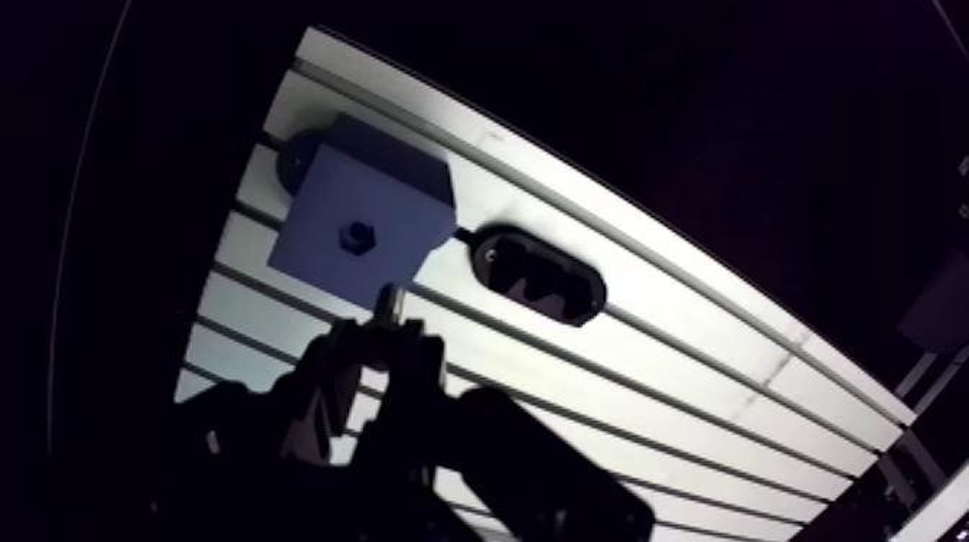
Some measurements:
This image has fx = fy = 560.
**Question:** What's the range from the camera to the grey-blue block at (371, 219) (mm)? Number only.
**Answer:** 272

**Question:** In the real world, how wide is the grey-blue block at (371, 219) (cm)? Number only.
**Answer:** 7.5

